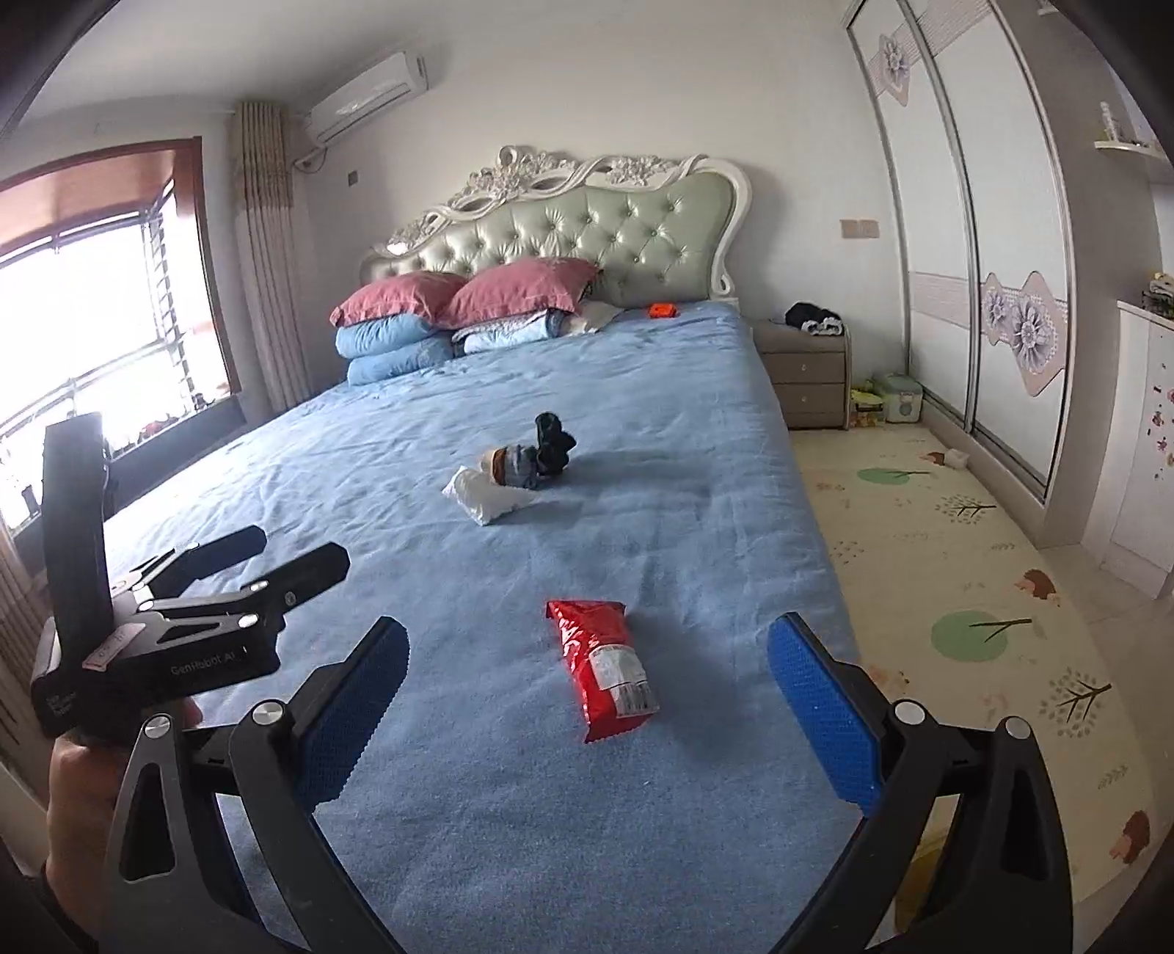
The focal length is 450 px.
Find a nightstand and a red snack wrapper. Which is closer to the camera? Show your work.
Nightstand: pixel (808, 369), depth ≈ 158.1 cm
Red snack wrapper: pixel (605, 667), depth ≈ 20.3 cm
Depths: 20.3 < 158.1
Answer: red snack wrapper
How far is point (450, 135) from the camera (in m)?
1.747
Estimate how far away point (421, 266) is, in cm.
206.8
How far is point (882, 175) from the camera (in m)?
1.340
